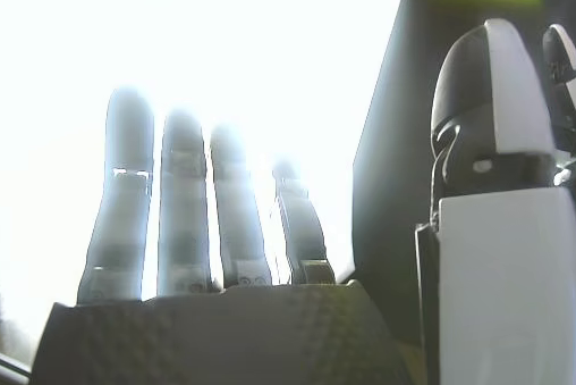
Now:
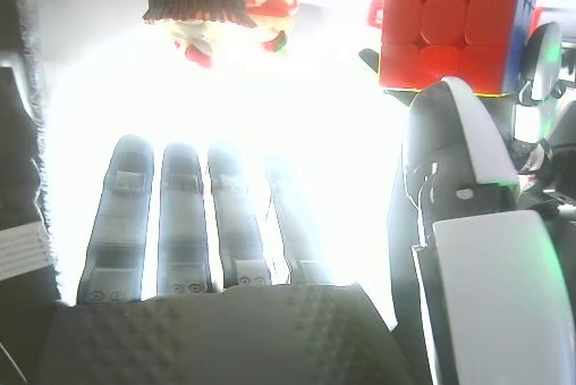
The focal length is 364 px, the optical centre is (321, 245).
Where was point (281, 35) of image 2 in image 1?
out of view
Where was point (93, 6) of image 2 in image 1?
out of view
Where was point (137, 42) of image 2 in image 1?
out of view
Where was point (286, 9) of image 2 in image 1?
out of view
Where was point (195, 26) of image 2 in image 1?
out of view
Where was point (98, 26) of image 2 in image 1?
out of view
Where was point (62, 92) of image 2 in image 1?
out of view
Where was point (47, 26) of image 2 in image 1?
out of view
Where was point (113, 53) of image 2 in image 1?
out of view
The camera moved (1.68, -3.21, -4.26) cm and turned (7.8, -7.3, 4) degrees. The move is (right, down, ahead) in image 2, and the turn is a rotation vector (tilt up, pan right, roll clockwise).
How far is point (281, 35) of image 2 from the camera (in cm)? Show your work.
Same point in image 1: out of view, so can't triangulate
Estimated depth: about 31.3 cm
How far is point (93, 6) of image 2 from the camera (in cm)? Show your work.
Same point in image 1: out of view, so can't triangulate
Estimated depth: about 32.0 cm
